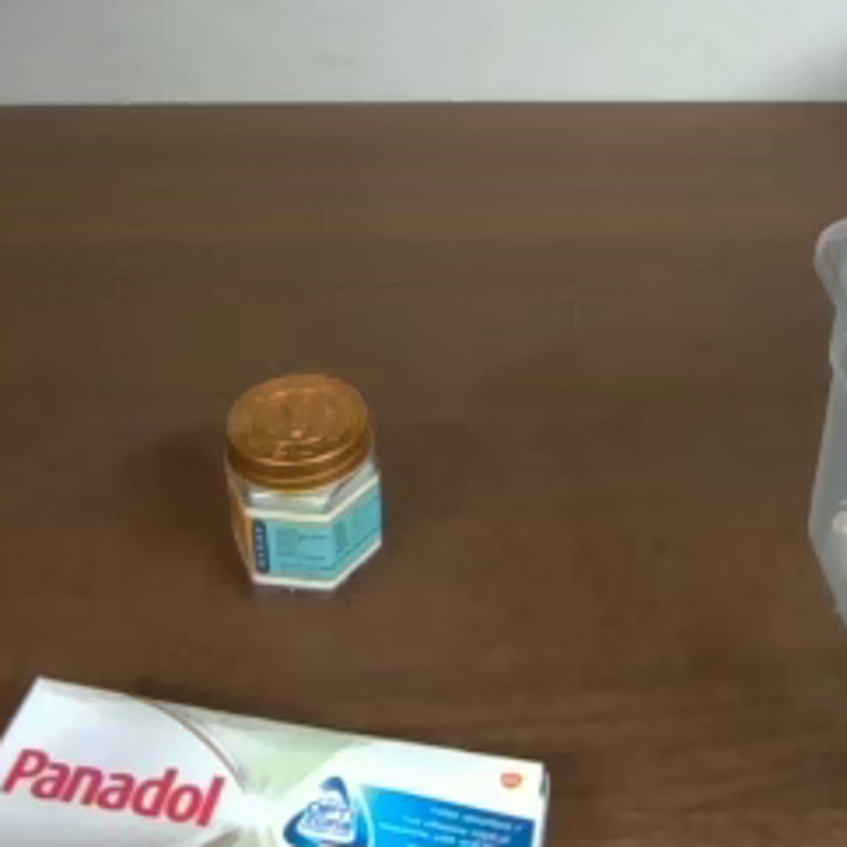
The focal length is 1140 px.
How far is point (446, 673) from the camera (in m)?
0.30
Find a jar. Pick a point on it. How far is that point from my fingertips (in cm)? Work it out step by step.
Where the fingertips would meet: at (457, 668), depth ≈ 9.5 cm
Jar: at (299, 425), depth ≈ 30.8 cm
Forward = object depth − fingertip depth = 30.8 − 9.5 = 21.3 cm
Right of the fingertips ≈ -4.5 cm
Down from the fingertips ≈ 0.9 cm
Total distance = √(forward² + right² + down²) = √(21.3² + (-4.5)² + 0.9²) = 21.8 cm
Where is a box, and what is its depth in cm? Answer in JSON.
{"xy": [141, 792], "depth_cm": 23.8}
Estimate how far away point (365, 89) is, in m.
0.63
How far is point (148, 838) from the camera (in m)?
0.23
